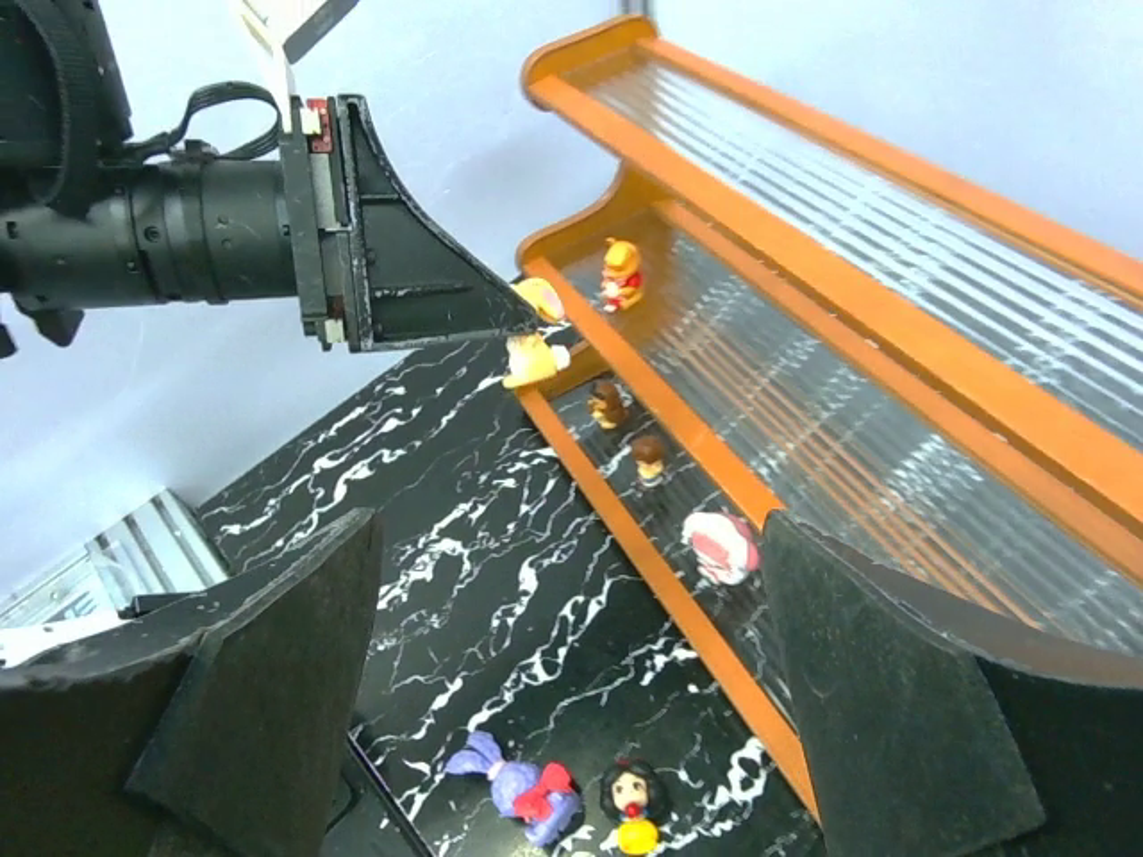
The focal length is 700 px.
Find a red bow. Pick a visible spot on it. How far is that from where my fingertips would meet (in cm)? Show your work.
Where the fingertips would meet: at (570, 527), depth ≈ 14.9 cm
Red bow: at (529, 807), depth ≈ 42.1 cm
Forward = object depth - fingertip depth = 42.1 - 14.9 = 27.2 cm
Right of the fingertips ≈ -2.8 cm
Down from the fingertips ≈ 20.6 cm
Total distance = √(forward² + right² + down²) = √(27.2² + (-2.8)² + 20.6²) = 34.2 cm
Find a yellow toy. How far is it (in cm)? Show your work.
Pixel: (620, 286)
Edges: (622, 241), (622, 309)
Apparent size = 309 - 241 = 68 px
Actual size ≈ 4.9 cm
Depth = focal length · actual size / apparent size = 700 · 4.9 / 68 = 50.4 cm
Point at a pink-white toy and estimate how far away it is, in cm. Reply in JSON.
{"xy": [720, 540], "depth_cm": 47.5}
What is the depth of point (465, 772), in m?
0.46
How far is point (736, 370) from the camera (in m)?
0.63
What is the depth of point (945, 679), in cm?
7.4
